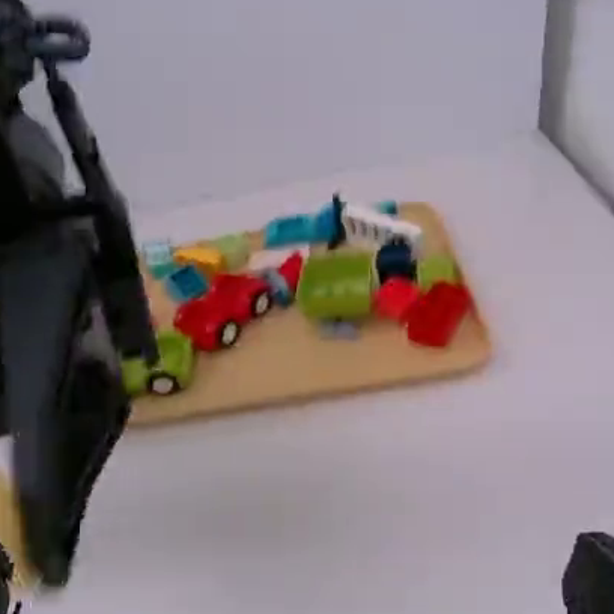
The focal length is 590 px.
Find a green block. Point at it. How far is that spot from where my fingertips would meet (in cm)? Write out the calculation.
Where the fingertips would meet: at (290, 569), depth ≈ 9.5 cm
Green block: at (437, 267), depth ≈ 54.3 cm
Ahead = object depth - fingertip depth = 54.3 - 9.5 = 44.8 cm
Right of the fingertips ≈ 13.8 cm
Down from the fingertips ≈ -11.4 cm
Total distance = √(ahead² + right² + down²) = √(44.8² + 13.8² + (-11.4)²) = 48.2 cm
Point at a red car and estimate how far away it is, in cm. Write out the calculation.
Location: (215, 316)
Opposite edges: (192, 339), (257, 277)
Size in pixels = √((257 - 192)² + (339 - 277)²) = 90 px
True size ≈ 8.9 cm
Distance = focal length × true size / size in pixels = 590 × 8.9 / 90 = 58.3 cm
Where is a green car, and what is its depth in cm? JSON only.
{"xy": [172, 372], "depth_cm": 50.8}
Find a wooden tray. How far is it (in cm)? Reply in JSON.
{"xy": [279, 361], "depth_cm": 52.8}
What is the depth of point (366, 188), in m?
0.734
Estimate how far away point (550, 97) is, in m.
0.732
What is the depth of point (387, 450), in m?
0.439
